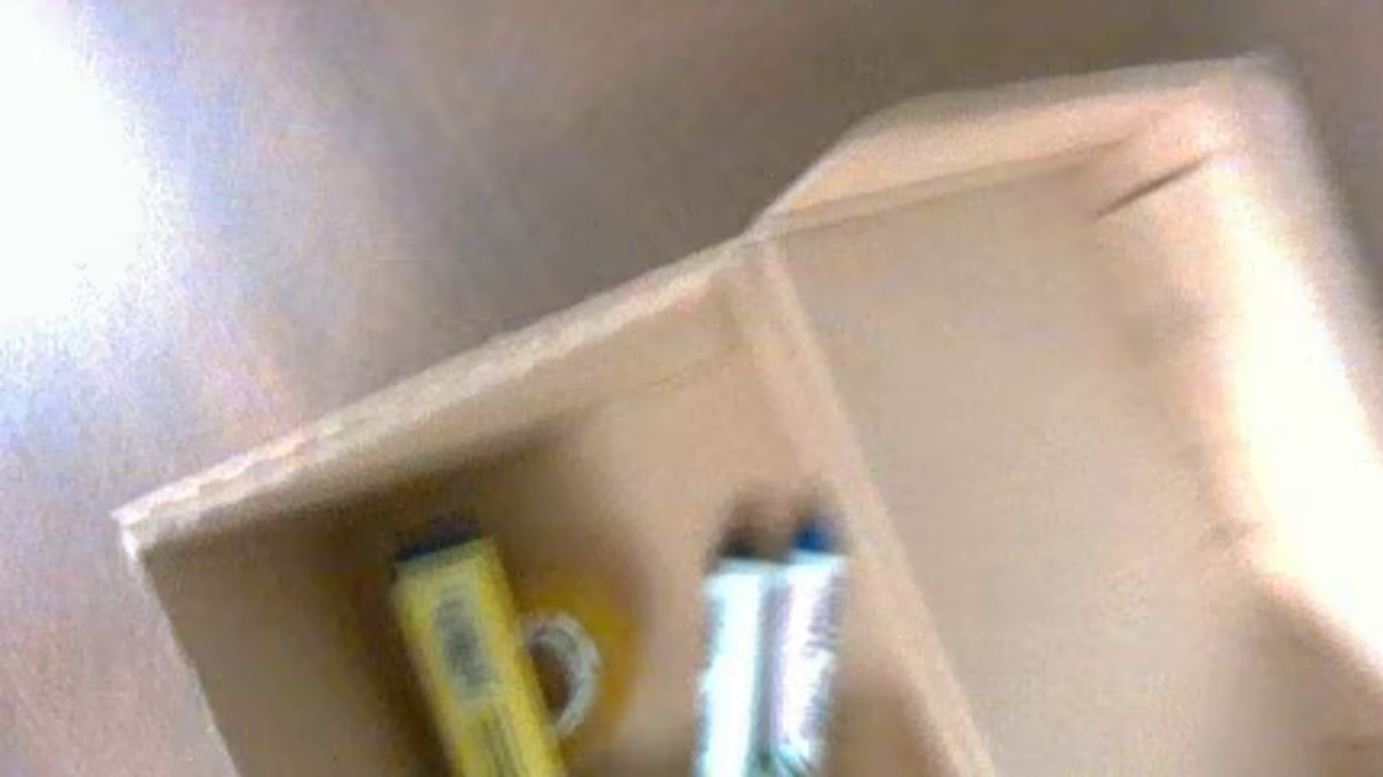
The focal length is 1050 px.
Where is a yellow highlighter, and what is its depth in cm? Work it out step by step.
Pixel: (450, 595)
Opposite edges: (451, 757), (546, 725)
Span in the image = √((546 − 451)² + (757 − 725)²) = 100 px
True span ≈ 2.6 cm
Depth = focal length × true span / span in the image = 1050 × 2.6 / 100 = 27.3 cm
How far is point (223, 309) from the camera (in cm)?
30.0
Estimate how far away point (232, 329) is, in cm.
30.0
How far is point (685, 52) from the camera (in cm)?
29.9
